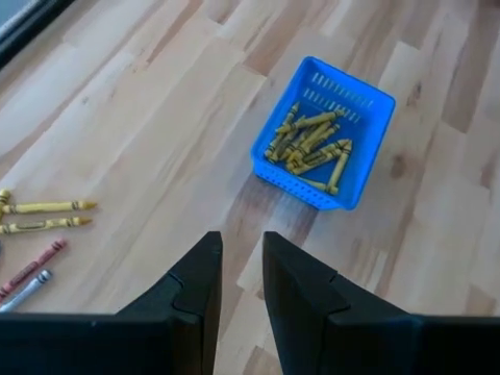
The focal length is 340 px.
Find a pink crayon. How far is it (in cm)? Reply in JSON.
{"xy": [6, 290], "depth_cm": 31.4}
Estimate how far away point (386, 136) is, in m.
0.426
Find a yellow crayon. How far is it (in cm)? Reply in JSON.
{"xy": [4, 194], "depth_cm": 34.4}
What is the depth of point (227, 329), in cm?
32.6
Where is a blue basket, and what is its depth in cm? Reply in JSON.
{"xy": [326, 90], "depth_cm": 40.1}
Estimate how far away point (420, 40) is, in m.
0.495
